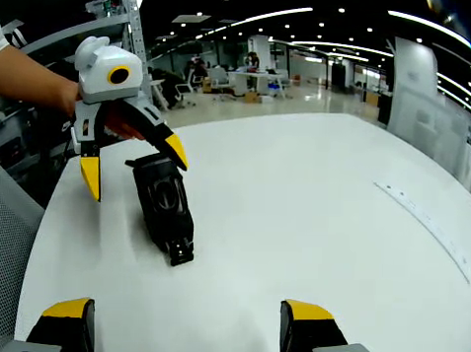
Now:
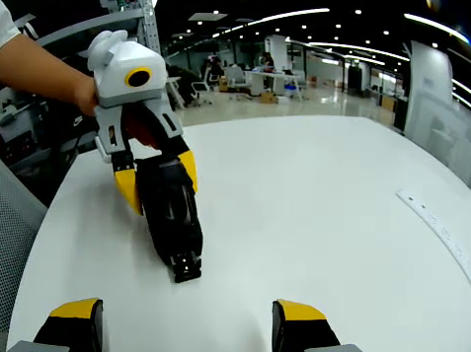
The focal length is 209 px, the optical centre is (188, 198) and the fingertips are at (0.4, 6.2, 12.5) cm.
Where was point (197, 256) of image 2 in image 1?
[189, 241]
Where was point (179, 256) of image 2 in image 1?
[173, 242]
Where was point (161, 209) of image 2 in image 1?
[156, 200]
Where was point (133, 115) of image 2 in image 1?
[115, 111]
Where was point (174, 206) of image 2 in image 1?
[168, 197]
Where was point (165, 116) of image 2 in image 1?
[147, 109]
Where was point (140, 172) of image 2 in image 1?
[136, 170]
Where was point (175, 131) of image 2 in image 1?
[158, 120]
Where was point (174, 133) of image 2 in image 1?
[157, 122]
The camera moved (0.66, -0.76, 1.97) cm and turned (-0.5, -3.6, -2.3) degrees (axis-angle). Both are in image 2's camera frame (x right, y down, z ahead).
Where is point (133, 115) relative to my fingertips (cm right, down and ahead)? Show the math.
Same point in image 1: (115, 111)
Lens distortion: too large to triangulate
Estimated depth ≈ 24.8 cm
Right of the camera ≈ -7.1 cm
Down from the camera ≈ -10.6 cm
From the fingertips = (right, down, depth) - fingertips = (-7.1, -10.6, 24.8) - (0.4, 6.2, 12.5) = (-7.5, -16.8, 12.3) cm
Would the fingertips close on that exact spot? no
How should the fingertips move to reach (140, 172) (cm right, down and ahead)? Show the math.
Same point in image 1: (136, 170)
Lens distortion: too large to triangulate
Estimated depth ≈ 19.2 cm
Right of the camera = (x - centre x) × depth / focal length = (140 - 188) × 19.2 / 209 = -4.4 cm
Down from the camera = (y - centre y) × depth / focal length = (172 - 198) × 19.2 / 209 = -2.4 cm
From the fingertips = (right, down, depth) - fingertips = (-4.4, -2.4, 19.2) - (0.4, 6.2, 12.5) = (-4.8, -8.6, 6.7) cm
Would the fingertips close on that exact spot? no
